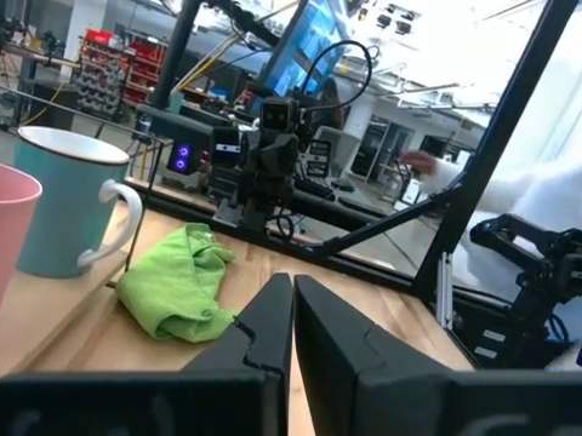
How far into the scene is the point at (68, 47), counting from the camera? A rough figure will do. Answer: 4.01m
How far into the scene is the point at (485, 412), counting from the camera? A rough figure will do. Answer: 0.04m
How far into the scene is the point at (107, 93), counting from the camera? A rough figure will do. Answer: 4.06m
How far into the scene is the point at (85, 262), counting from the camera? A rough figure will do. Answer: 0.34m
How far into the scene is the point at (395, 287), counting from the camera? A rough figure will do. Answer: 0.76m
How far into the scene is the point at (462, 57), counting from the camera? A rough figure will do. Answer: 4.55m
